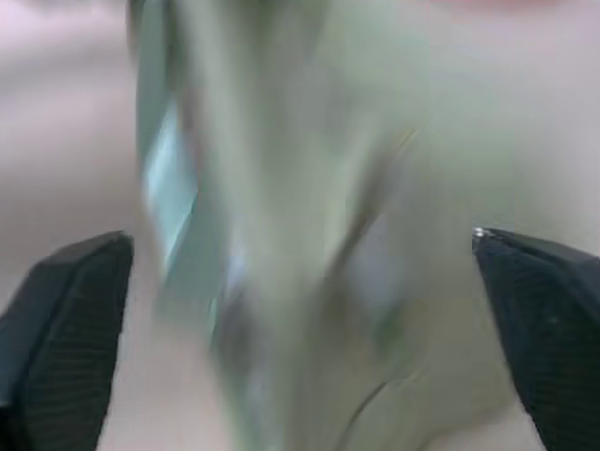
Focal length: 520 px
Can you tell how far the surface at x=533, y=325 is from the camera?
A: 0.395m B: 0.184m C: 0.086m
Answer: C
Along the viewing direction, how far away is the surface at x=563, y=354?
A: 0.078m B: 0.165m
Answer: A
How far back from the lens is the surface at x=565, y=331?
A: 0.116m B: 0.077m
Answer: B
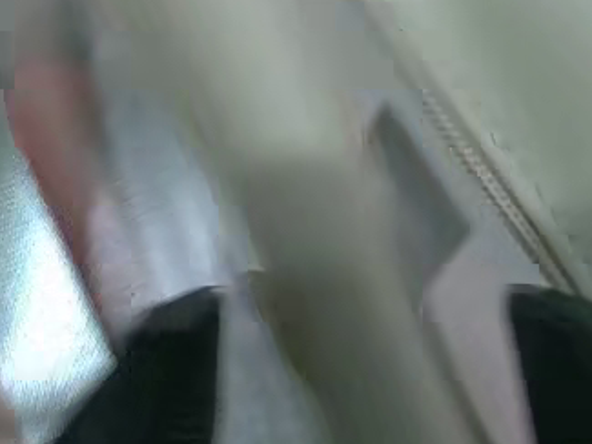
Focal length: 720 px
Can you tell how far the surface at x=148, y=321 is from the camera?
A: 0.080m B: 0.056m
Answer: A
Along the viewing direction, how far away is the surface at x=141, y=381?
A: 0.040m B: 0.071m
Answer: B
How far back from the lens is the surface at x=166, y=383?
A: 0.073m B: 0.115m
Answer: A
